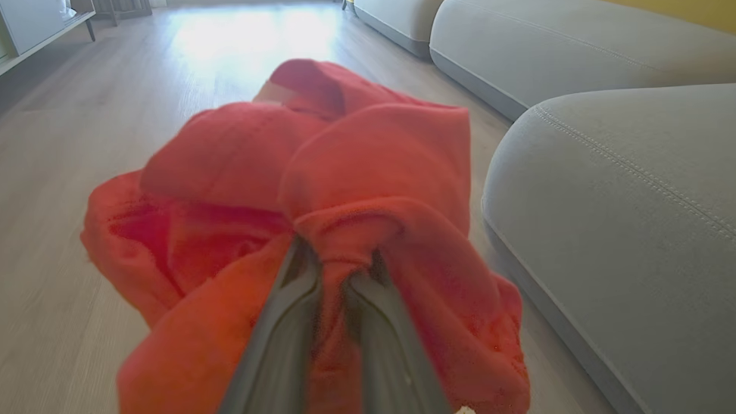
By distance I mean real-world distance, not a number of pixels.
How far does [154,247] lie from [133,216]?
0.012m

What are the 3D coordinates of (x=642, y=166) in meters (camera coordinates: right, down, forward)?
(0.327, -0.049, 0.456)

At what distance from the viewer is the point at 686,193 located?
1.355ft

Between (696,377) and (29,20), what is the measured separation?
213.8 cm

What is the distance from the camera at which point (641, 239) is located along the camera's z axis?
440 mm

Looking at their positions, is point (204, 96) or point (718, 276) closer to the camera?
point (718, 276)

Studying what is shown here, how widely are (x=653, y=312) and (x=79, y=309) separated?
0.881 m

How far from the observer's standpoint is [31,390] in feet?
1.763

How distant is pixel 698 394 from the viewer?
15.36 inches

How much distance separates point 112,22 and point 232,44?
1128mm

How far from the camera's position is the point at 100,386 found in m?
0.552

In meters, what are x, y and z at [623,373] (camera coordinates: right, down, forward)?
(0.314, 0.205, 0.478)

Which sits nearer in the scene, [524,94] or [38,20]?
[524,94]

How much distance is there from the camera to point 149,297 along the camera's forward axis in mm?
109

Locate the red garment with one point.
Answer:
[347, 174]

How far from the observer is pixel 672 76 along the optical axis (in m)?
0.822

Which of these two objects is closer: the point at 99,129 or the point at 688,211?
the point at 688,211

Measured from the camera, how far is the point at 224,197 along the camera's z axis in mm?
102
